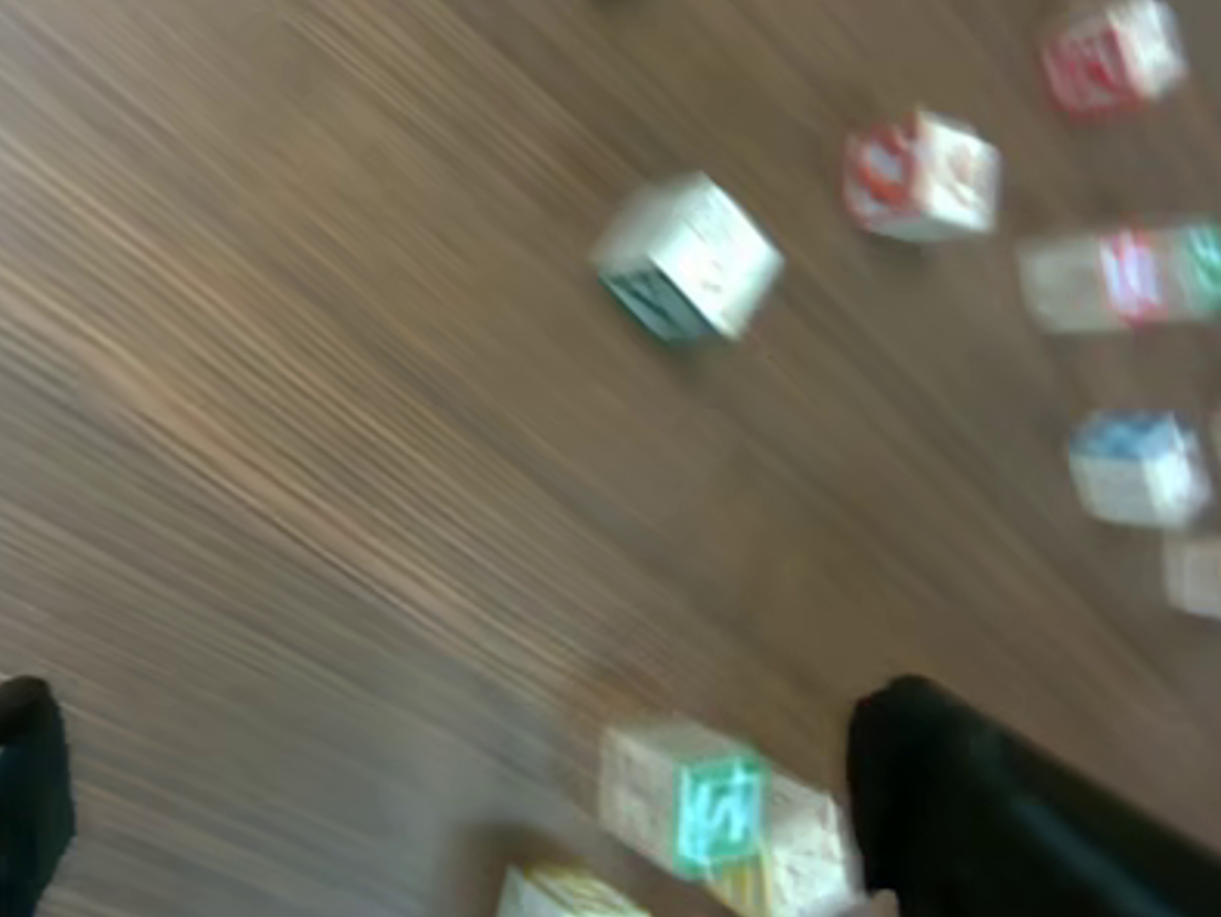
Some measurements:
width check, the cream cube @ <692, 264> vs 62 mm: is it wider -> no
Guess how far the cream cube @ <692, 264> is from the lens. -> about 264 mm
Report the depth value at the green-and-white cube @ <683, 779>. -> about 262 mm
